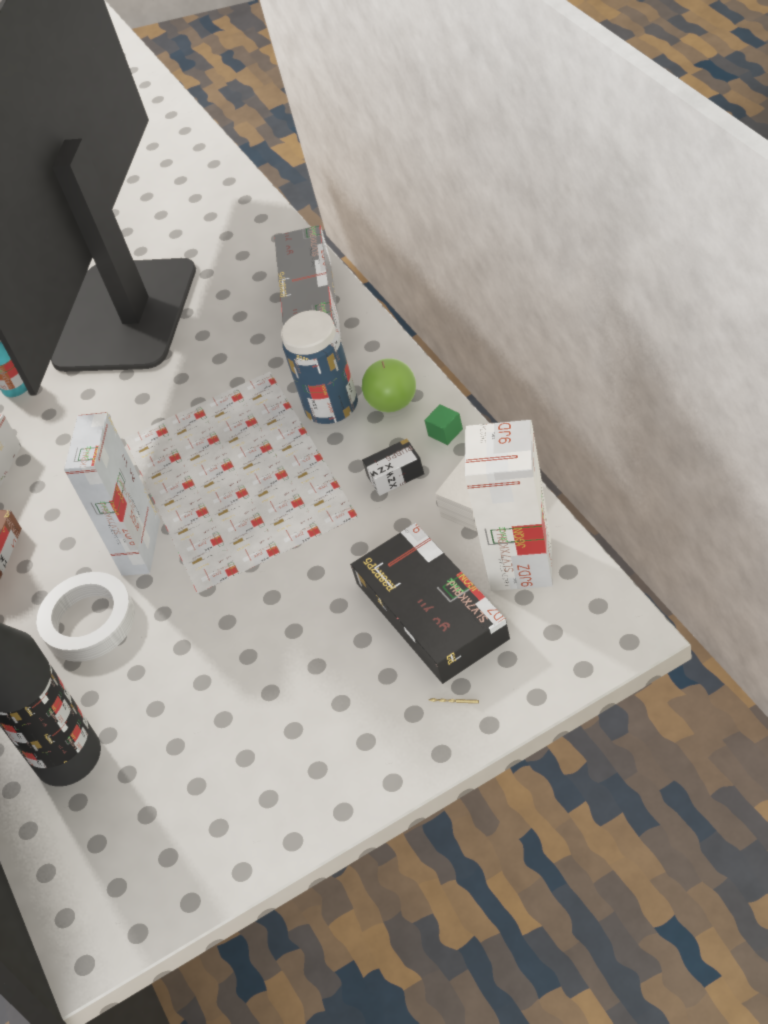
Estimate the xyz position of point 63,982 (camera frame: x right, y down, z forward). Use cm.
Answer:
(-31.2, 45.7, 139.7)

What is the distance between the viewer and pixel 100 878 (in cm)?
146.2

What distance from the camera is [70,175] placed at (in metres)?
1.809

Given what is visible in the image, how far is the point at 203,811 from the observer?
148.9cm

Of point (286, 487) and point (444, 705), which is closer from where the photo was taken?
point (444, 705)

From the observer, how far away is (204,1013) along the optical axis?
6.955 feet

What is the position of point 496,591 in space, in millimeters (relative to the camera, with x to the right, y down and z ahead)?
(125, 88, 1597)

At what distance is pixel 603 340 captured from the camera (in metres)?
2.093

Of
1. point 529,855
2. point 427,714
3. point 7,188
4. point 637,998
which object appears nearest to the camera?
point 427,714

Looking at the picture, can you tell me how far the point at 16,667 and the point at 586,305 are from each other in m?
1.047

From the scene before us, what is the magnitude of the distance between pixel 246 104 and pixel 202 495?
2121 mm

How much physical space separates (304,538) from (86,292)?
0.604m

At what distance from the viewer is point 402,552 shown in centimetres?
160.8

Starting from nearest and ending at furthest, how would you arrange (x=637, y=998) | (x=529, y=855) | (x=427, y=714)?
(x=427, y=714) → (x=637, y=998) → (x=529, y=855)

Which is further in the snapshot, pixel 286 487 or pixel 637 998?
pixel 637 998

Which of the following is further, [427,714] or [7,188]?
[7,188]

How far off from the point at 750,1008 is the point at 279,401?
3.442 ft

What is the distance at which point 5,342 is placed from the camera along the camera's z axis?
169.5 cm

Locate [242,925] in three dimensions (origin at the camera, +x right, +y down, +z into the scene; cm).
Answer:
(-14.0, 41.0, 142.4)

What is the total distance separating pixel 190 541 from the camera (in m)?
1.733

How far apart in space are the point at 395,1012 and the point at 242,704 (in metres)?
0.734

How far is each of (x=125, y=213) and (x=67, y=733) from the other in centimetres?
97.9

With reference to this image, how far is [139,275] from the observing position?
2.002 m
